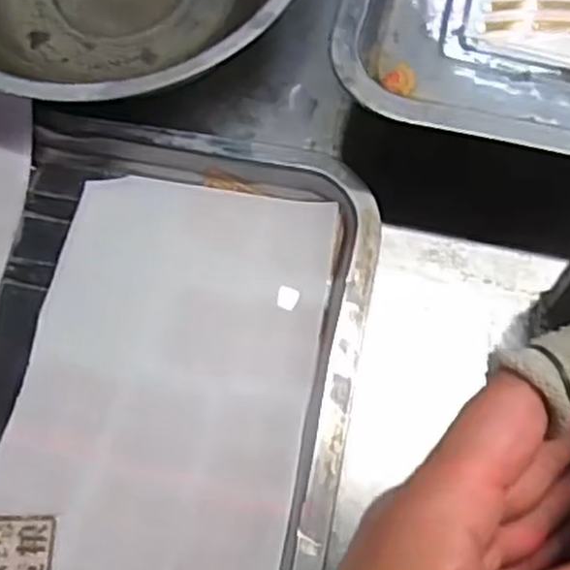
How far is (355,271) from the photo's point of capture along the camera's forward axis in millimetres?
335

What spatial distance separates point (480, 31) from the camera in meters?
0.338

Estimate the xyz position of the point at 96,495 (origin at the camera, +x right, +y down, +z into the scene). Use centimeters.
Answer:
(-7.6, 8.4, 32.4)

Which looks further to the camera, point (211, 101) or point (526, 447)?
point (211, 101)

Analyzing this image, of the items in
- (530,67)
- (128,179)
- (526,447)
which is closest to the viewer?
(526,447)

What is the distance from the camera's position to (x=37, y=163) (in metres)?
0.381

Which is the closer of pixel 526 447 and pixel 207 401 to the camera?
pixel 526 447

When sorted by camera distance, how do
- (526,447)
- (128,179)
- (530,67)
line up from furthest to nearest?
(128,179)
(530,67)
(526,447)

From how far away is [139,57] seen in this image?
0.395m

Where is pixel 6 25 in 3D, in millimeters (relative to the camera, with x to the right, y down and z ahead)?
(-145, -135, 397)

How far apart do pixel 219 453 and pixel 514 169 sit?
197mm

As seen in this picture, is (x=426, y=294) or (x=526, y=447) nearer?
(x=526, y=447)

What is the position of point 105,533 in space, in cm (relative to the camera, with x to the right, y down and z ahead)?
(-7.1, 9.7, 31.9)

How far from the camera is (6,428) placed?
13.35 inches

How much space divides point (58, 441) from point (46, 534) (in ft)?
0.118

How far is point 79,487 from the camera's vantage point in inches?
12.82

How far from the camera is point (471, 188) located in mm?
384

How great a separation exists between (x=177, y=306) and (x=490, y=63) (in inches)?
6.90

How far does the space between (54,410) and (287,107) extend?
0.183 m

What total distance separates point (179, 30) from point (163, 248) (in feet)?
0.401

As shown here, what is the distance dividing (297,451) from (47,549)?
106 mm

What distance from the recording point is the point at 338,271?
344 mm

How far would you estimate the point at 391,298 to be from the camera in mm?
350
